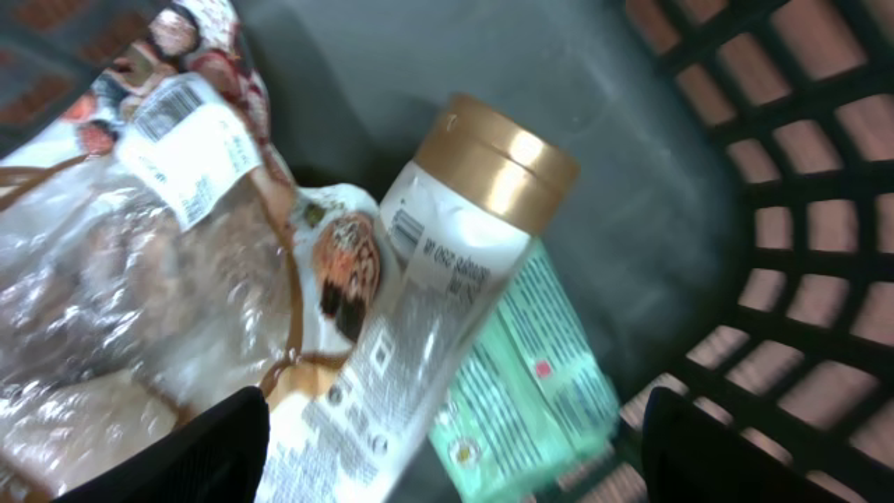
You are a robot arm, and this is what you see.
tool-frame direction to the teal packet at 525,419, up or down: Down.
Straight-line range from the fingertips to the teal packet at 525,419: 3.7 in.
